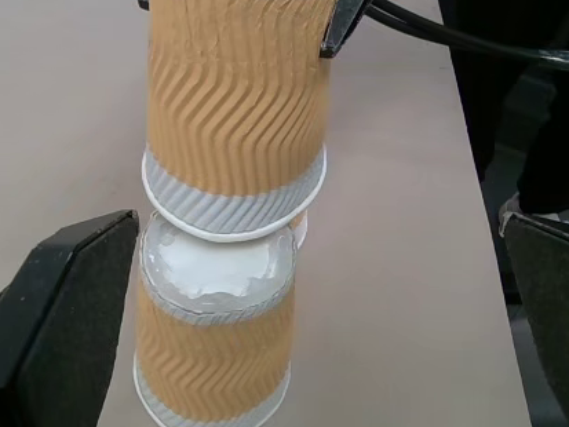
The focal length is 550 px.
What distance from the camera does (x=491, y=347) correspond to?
249 mm

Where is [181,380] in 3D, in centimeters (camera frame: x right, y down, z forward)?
(-3.3, 5.4, 17.5)

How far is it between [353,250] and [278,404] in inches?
3.61

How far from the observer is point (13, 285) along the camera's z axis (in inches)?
2.68

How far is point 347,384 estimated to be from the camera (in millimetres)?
229

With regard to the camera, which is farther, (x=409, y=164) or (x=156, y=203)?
(x=409, y=164)

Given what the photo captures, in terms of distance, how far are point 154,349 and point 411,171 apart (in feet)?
0.665

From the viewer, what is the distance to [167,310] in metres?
0.151

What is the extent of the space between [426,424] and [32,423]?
192mm

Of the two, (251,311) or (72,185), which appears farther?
(72,185)

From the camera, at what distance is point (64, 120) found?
0.315 m

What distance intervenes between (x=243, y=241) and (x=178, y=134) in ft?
0.117

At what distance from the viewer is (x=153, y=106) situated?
0.136 meters

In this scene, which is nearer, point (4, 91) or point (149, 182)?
point (149, 182)

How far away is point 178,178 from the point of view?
14.0 centimetres

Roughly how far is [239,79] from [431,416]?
0.169 metres

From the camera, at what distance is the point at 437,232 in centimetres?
29.4

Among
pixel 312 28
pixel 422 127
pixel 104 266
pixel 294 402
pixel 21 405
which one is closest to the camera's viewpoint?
pixel 21 405

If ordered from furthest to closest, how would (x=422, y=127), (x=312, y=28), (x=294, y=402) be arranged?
(x=422, y=127)
(x=294, y=402)
(x=312, y=28)

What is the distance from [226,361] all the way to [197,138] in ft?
0.237

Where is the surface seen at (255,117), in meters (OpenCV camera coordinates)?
(-0.007, -0.022, 0.126)

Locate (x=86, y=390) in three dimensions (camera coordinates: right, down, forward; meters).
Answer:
(-0.028, 0.025, 0.076)

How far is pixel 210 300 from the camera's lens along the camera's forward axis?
5.73 inches
